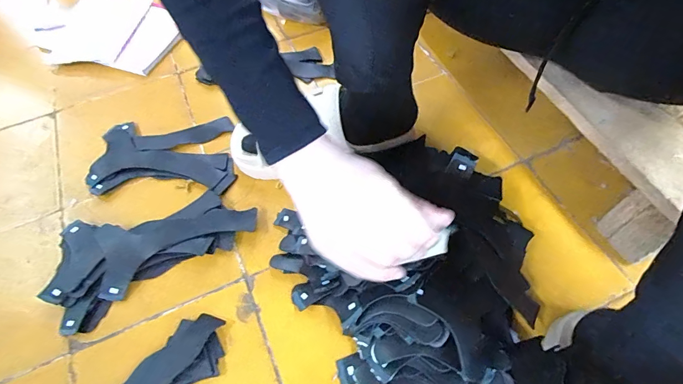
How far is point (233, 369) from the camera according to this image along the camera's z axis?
0.400 meters

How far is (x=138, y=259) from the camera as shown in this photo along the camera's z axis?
453 millimetres

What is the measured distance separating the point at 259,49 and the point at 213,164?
281mm

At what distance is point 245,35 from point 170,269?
30.8cm

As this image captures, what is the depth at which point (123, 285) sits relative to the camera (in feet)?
1.457

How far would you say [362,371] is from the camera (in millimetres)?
390

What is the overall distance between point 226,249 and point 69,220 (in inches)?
9.11

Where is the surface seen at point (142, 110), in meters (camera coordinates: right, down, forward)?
(-0.323, -0.133, 0.619)

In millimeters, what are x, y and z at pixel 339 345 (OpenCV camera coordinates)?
(-3, 165, 409)

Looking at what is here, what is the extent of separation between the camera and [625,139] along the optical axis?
0.406 m

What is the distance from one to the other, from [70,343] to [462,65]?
660 millimetres

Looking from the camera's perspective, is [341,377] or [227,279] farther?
[227,279]

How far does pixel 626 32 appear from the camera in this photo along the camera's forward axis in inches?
13.07

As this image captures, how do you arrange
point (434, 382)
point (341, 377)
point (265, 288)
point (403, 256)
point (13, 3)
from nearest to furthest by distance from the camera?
point (403, 256), point (434, 382), point (341, 377), point (265, 288), point (13, 3)

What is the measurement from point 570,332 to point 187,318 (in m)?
0.403

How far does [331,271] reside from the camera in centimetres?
41.3

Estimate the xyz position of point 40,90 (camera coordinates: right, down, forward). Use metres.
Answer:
(-0.846, -0.286, 1.069)

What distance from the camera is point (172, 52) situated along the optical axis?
665 mm

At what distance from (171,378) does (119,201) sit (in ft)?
0.848

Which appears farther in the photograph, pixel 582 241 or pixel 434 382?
pixel 582 241

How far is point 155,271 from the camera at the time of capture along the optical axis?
1.500 feet

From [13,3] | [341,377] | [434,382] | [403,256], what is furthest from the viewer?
[13,3]

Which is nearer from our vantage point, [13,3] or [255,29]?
[255,29]
